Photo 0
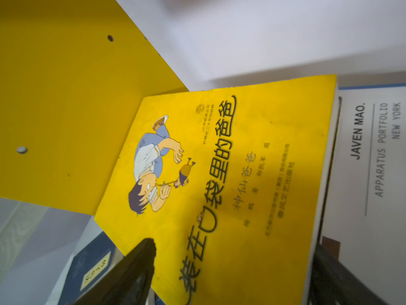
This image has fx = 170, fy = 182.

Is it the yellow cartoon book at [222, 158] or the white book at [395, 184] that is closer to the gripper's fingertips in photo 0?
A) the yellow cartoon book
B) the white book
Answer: A) the yellow cartoon book
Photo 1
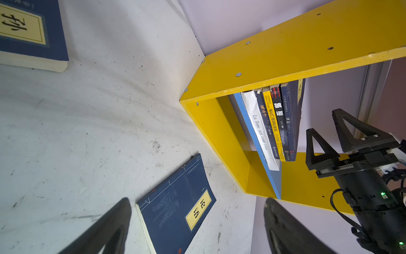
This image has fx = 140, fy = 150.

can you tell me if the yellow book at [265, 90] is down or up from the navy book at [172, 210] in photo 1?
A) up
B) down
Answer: A) up
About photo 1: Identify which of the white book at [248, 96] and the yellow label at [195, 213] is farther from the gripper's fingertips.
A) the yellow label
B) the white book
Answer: A) the yellow label
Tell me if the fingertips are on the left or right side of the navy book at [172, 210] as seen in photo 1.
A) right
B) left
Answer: A) right
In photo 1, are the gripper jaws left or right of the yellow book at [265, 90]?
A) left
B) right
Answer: A) left
